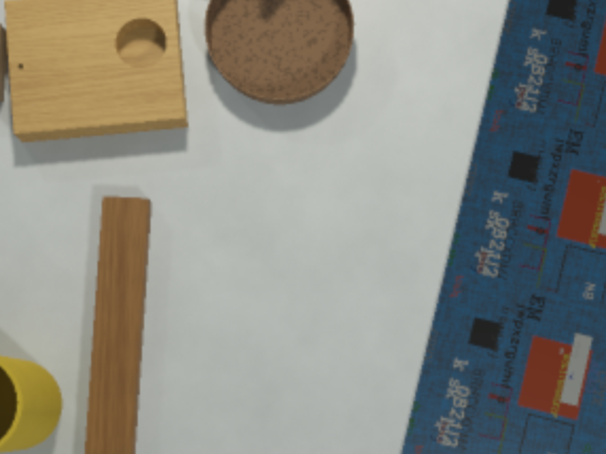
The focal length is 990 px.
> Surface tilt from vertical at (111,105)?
90°.
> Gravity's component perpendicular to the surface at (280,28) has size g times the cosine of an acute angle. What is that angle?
0°.
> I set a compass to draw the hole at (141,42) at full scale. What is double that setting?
1.5 in.
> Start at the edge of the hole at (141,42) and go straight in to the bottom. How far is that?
0.6 in.
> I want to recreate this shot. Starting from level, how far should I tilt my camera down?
80°.
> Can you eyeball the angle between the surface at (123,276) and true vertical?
90°.
